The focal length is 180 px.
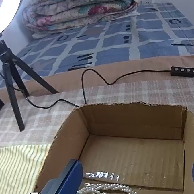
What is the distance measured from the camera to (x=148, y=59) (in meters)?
0.450

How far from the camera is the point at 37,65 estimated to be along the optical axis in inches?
26.80

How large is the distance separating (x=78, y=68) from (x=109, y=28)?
0.387m

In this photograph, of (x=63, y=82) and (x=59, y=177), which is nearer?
(x=59, y=177)

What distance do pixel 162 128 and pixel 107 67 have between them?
27.9 cm

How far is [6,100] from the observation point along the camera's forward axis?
1.707 feet

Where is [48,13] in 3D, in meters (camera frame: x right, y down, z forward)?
(-0.326, -0.516, 0.989)

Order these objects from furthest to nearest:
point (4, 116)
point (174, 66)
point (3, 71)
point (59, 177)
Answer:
point (4, 116), point (174, 66), point (3, 71), point (59, 177)

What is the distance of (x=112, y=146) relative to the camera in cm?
25.9

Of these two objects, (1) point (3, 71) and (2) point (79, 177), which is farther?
(1) point (3, 71)

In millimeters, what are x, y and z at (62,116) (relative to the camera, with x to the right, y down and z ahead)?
(-73, 39, 368)

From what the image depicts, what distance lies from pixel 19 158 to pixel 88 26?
844 millimetres

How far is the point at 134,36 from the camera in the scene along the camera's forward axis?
0.672 meters

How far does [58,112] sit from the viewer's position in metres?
0.382

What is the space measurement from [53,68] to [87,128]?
40.1cm

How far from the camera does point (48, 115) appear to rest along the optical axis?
0.382 metres

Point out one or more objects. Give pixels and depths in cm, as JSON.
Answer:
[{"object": "tripod", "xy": [3, 51], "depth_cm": 34.7}]

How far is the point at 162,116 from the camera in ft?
0.732
